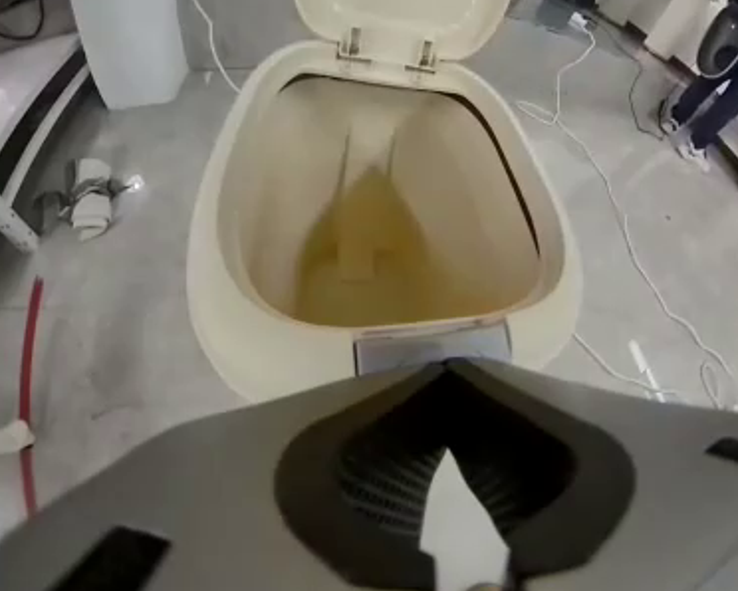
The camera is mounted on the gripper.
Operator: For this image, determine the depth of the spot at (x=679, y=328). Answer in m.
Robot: 0.519
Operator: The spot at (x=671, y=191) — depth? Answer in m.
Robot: 0.769
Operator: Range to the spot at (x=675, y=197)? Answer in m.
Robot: 0.755
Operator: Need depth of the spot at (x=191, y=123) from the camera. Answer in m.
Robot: 0.613
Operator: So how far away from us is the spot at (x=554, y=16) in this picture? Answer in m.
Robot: 0.757
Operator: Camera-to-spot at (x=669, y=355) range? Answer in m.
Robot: 0.489
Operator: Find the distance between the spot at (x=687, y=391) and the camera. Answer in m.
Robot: 0.453
